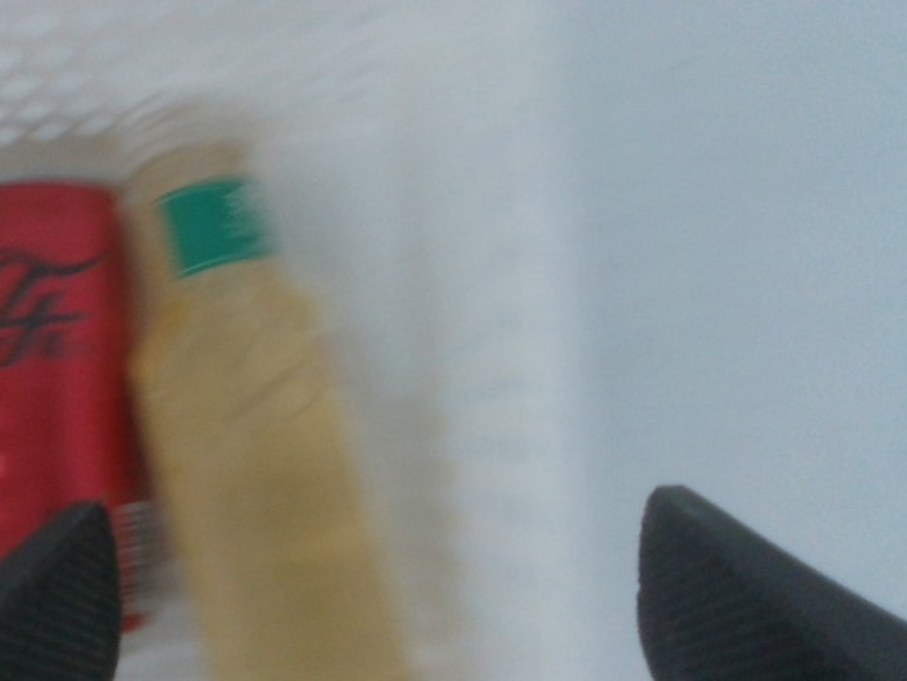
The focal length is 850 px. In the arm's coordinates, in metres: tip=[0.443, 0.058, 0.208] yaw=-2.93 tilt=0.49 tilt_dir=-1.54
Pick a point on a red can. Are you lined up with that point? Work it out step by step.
Red can: at (38, 286)
Spot straight below the gripper: (326, 502)
Error right in the picture ≈ -0.083 m
Error up in the picture ≈ 0.066 m
Picture right, in the arm's axes = (cos(yaw), sin(yaw)) = (cos(-2.93), sin(-2.93)) = (-0.978, -0.210)
Picture up, in the arm's axes = (-sin(yaw), cos(yaw)) = (0.210, -0.978)
Move = error right × picture right + error up × picture up = -0.083 × (-0.978, -0.210) + 0.066 × (0.210, -0.978) = (0.095, -0.047) m
Goal = tip + move = (0.443, 0.058) + (0.095, -0.047) = (0.538, 0.011) m
Length of the move = √(0.095² + (-0.047)²) = 0.106 m
Lined up (within 0.02 m)? 0.106 ≥ 0.02, so no
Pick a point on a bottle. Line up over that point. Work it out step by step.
Bottle: at (278, 557)
Spot straight below the gripper: (326, 502)
Error right in the picture ≈ -0.013 m
Error up in the picture ≈ -0.014 m
Picture right, in the arm's axes = (cos(yaw), sin(yaw)) = (cos(-2.93), sin(-2.93)) = (-0.978, -0.210)
Picture up, in the arm's axes = (-sin(yaw), cos(yaw)) = (0.210, -0.978)
Move = error right × picture right + error up × picture up = -0.013 × (-0.978, -0.210) + (-0.014) × (0.210, -0.978) = (0.010, 0.016) m
Goal = tip + move = (0.443, 0.058) + (0.010, 0.016) = (0.453, 0.074) m
Length of the move = √(0.010² + 0.016²) = 0.019 m
Lined up already (within 0.02 m)? 0.019 < 0.02, so yes
